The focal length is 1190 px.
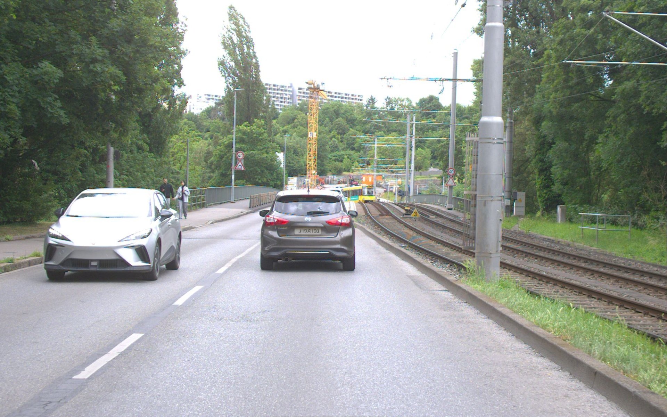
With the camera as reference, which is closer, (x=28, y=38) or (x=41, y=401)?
(x=41, y=401)

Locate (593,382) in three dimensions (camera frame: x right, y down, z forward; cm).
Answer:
(205, 138, 931)

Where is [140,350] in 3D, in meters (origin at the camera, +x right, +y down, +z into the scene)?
(-1.77, 1.35, 11.06)

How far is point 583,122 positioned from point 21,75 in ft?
117

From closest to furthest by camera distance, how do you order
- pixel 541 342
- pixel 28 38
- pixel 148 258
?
pixel 541 342, pixel 148 258, pixel 28 38

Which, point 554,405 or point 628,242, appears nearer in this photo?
point 554,405

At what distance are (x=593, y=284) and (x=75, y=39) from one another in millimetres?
15138

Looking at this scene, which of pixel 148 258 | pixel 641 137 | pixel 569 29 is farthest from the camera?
pixel 569 29

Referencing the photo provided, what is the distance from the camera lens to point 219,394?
880cm

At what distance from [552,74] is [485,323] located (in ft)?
168

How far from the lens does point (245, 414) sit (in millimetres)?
8041

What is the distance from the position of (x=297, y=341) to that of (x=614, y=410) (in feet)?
13.5

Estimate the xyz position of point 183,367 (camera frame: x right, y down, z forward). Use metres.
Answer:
(-1.24, 1.37, 10.02)

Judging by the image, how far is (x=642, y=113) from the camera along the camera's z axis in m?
48.3

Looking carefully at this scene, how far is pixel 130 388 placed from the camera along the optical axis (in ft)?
29.3

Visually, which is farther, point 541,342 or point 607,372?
point 541,342

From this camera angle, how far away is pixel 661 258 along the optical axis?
33.9 meters

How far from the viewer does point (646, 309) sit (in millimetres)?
20554

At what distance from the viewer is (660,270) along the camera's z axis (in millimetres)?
30380

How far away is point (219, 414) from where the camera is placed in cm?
808

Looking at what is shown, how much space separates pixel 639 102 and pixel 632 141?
2.19 metres

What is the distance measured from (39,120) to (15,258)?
398 inches

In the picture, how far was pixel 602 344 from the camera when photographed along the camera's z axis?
1096 centimetres
